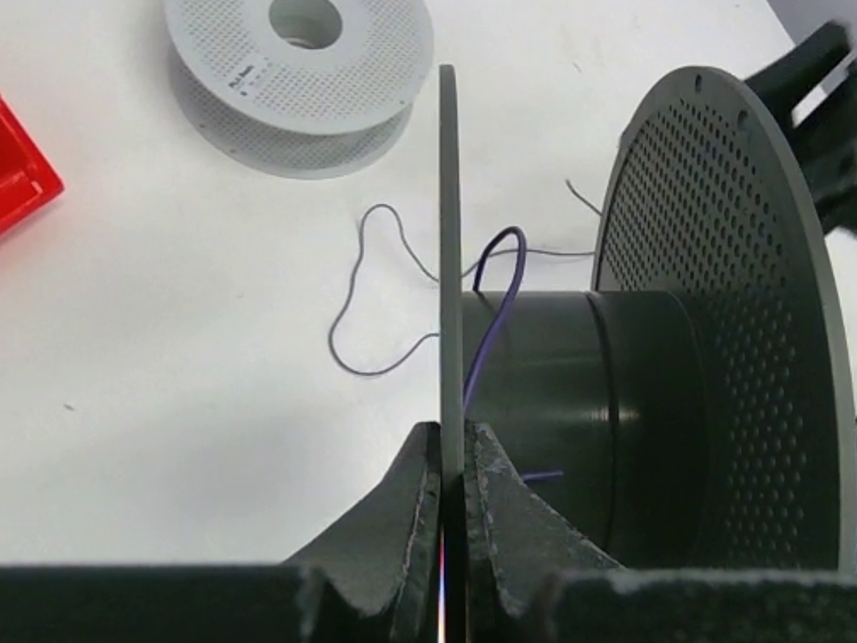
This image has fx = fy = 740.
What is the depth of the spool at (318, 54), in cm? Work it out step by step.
True size ~ 19.1 cm
Edge pixels: (170, 54), (432, 54)
Size in the image = 432 - 170 = 262 px
Depth = focal length * true size / size in the image = 740 * 19.1 / 262 = 53.9 cm
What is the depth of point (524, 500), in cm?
9.9
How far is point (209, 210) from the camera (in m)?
0.552
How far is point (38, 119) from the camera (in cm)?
53.1
